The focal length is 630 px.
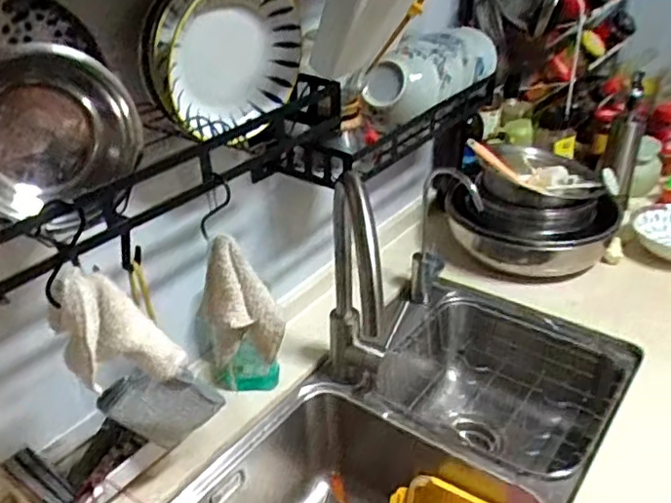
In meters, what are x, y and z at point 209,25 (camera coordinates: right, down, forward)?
(-0.125, -0.224, 0.620)

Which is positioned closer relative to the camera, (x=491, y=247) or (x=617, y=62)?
(x=491, y=247)

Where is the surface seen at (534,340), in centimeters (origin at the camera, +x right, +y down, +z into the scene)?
(31.9, 14.3, 100.2)

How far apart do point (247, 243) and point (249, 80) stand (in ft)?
0.955

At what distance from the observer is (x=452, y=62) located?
0.916 metres

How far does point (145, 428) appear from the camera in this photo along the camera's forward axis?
2.155ft

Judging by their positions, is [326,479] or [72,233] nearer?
[72,233]

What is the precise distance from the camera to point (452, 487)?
813mm

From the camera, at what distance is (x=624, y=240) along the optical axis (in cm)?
114.0

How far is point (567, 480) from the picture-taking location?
0.767 meters

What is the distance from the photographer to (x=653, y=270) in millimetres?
1060

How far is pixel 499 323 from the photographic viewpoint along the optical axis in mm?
1021

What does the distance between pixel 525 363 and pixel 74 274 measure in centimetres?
74.0

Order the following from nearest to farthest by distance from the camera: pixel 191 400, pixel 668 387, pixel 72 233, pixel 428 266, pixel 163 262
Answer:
1. pixel 72 233
2. pixel 191 400
3. pixel 163 262
4. pixel 668 387
5. pixel 428 266

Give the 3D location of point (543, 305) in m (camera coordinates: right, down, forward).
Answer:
(0.334, 0.087, 1.004)

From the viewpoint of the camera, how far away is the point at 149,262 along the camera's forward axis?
0.791 meters

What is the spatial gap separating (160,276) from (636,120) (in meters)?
0.894

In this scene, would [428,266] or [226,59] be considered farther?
[428,266]

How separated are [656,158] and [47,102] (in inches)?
44.59

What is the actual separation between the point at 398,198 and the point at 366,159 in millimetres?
392

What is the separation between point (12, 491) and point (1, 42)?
0.474m

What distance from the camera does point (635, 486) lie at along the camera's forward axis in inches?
29.79

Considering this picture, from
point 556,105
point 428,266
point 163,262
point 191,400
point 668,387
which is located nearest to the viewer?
point 191,400
